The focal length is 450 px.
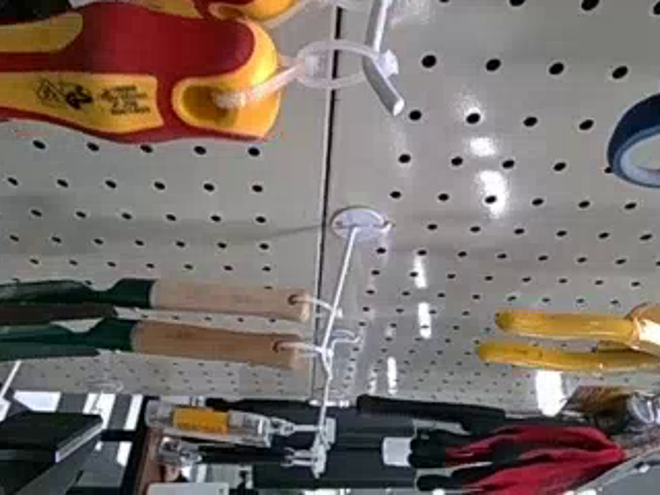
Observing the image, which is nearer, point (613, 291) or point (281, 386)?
point (613, 291)

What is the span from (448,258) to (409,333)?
0.436 ft

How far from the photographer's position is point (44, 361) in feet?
1.676

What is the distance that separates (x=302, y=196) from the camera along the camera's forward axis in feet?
0.895

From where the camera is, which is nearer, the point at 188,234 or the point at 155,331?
the point at 155,331

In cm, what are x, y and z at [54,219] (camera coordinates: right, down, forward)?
(-18.2, -1.8, 29.0)

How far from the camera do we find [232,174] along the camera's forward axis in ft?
0.844

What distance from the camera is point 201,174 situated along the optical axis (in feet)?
0.843

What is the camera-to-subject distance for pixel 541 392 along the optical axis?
0.581 m

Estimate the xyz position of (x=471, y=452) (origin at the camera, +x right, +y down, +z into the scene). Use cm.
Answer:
(11.2, 16.3, 35.5)

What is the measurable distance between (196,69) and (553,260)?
309 millimetres

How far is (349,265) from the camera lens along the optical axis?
0.336 m

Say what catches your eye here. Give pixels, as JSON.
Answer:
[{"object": "red-and-yellow screwdriver", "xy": [110, 71]}]

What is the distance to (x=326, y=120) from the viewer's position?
0.228m

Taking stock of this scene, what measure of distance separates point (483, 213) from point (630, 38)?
0.395ft

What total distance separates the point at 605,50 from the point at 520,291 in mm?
212

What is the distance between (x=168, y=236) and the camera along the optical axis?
0.303 m

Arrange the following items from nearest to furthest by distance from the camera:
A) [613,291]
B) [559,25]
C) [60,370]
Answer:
[559,25] → [613,291] → [60,370]
